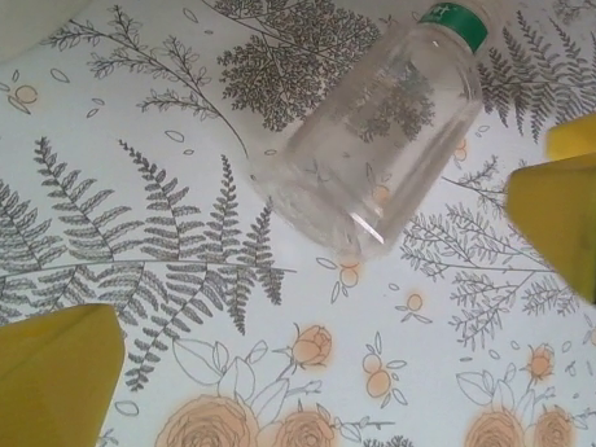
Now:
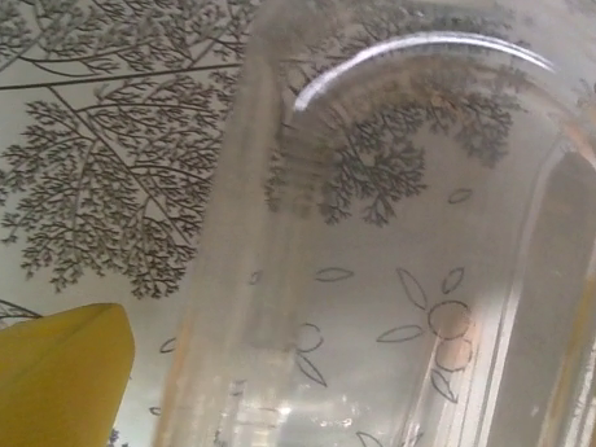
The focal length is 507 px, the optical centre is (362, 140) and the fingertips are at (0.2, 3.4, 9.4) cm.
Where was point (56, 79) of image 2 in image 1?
[266, 31]
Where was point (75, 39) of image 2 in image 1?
[278, 22]
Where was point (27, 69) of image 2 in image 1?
[256, 23]
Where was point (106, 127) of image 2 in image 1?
[278, 58]
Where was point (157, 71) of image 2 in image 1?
[304, 48]
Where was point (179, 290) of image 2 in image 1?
[282, 132]
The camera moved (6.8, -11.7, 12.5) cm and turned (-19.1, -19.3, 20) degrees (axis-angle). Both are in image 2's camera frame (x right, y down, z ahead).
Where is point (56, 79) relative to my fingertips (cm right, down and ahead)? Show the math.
In image 1: (266, 31)
Lens distortion: small
With the camera's turn undone = (266, 31) rotated by (19.1, 19.3, -20) degrees = (368, -145)
Parallax in x = 368 - 56 = 312 px
Pixels from centre = 368 - 362 = 6 px
Depth = (focal length * move right - pixels from centre * move ahead) / parallax = (507 * 6.8 - 6 * 12.5) / 312 = (3447.6 - 75) / 312 = 3372.6 / 312 = 10.8 cm
Right of the camera = (x - centre x) * depth / focal length = (56 - 362) * 10.8 / 507 = -6.5 cm
Down from the camera = (y - centre y) * depth / focal length = (79 - 140) * 10.8 / 507 = -1.3 cm
Offset = (right, down, depth) - fingertips = (-6.5, -1.3, 10.8) - (0.2, 3.4, 9.4) = (-6.7, -4.7, 1.4) cm
Between the fingers? no
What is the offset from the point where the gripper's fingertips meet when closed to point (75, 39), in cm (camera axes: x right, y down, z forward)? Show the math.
In image 1: (278, 22)
Lens distortion: small
With the camera's turn undone = (278, 22) rotated by (19.1, 19.3, -20) degrees = (376, -162)
Parallax in x = 376 - 75 = 301 px
Pixels from centre = 376 - 362 = 14 px
Depth = (focal length * move right - pixels from centre * move ahead) / parallax = (507 * 6.8 - 14 * 12.5) / 301 = (3447.6 - 175) / 301 = 3272.6 / 301 = 10.9 cm
Right of the camera = (x - centre x) * depth / focal length = (75 - 362) * 10.9 / 507 = -6.2 cm
Down from the camera = (y - centre y) * depth / focal length = (39 - 140) * 10.9 / 507 = -2.2 cm
Offset = (right, down, depth) - fingertips = (-6.2, -2.2, 10.9) - (0.2, 3.4, 9.4) = (-6.4, -5.6, 1.5) cm
Between the fingers? no
